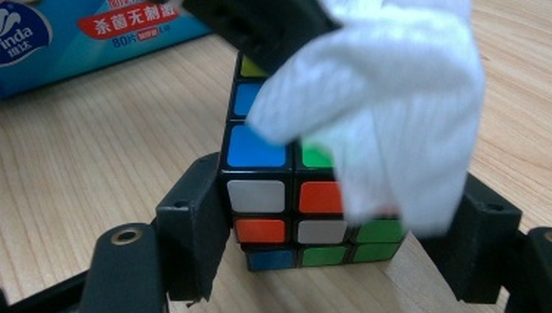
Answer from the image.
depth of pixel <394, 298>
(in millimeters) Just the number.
110
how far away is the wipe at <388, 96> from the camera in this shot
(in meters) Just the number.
0.065
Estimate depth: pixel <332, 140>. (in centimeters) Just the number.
6.7
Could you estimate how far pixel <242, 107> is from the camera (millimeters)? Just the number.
81
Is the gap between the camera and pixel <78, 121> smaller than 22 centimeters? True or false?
true
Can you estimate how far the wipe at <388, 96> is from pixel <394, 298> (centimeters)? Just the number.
7.9
